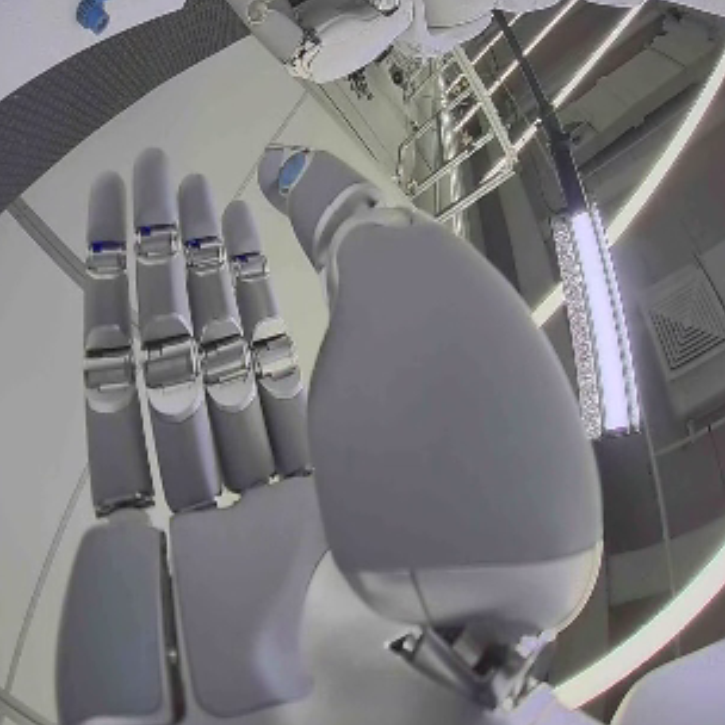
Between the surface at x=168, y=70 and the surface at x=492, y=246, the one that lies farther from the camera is the surface at x=492, y=246.
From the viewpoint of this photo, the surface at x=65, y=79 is 153 mm away.
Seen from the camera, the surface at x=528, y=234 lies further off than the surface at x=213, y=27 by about 1632 mm.
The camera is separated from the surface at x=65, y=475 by 782 mm.
